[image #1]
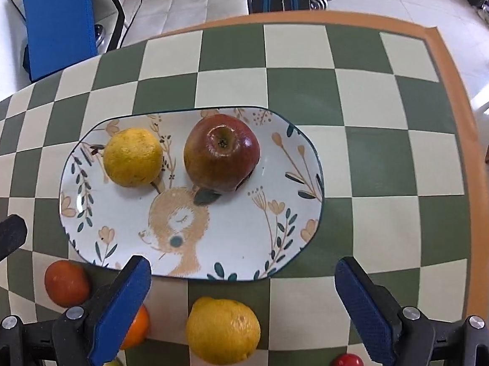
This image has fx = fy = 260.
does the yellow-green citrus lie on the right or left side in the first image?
left

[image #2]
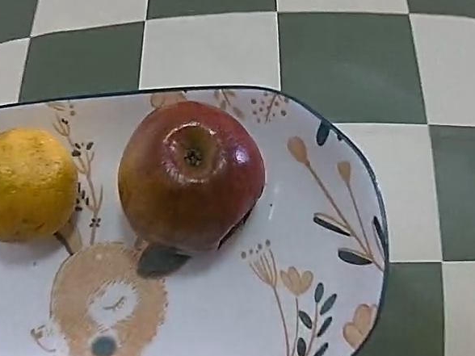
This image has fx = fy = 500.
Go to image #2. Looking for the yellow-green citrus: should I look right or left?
left

